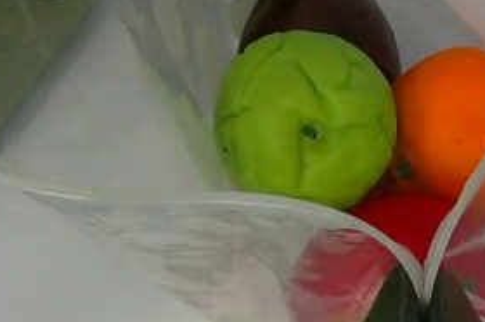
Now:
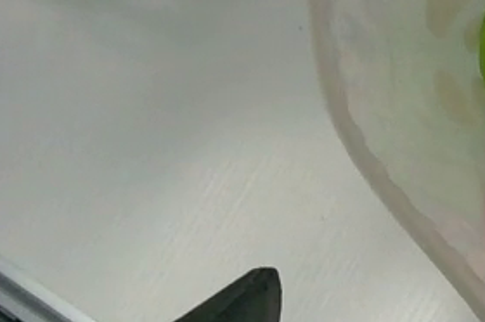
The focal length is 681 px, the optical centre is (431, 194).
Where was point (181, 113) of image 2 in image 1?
[82, 272]
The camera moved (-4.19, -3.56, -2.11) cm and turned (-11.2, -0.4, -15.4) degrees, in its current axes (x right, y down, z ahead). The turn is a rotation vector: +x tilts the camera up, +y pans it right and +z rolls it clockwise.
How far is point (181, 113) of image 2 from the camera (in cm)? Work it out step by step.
Match in image 1: (82, 272)
Lens distortion: small
Corrected for the turn = (82, 272) rotated by (11.2, 0.4, 15.4) degrees = (94, 44)
Shift in x = 94 - 181 = -87 px
Pixels from centre = 94 - 431 = -337 px
Depth = (focal length × move right - pixels from centre × move ahead) / shift = (681 × (-4.19) - (-337) × (-2.11)) / (-87) = (-2853.39 - 711.07) / (-87) = -3564.46 / (-87) = 41.0 cm
